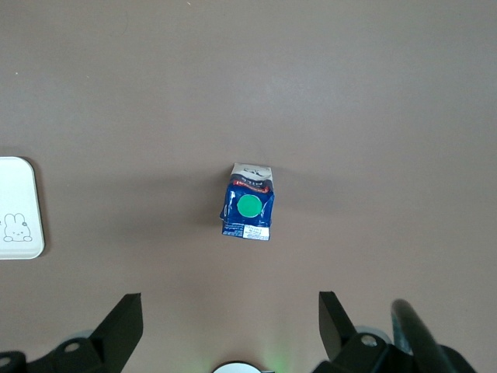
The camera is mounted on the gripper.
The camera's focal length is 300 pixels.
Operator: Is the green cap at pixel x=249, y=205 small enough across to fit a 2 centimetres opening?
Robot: No
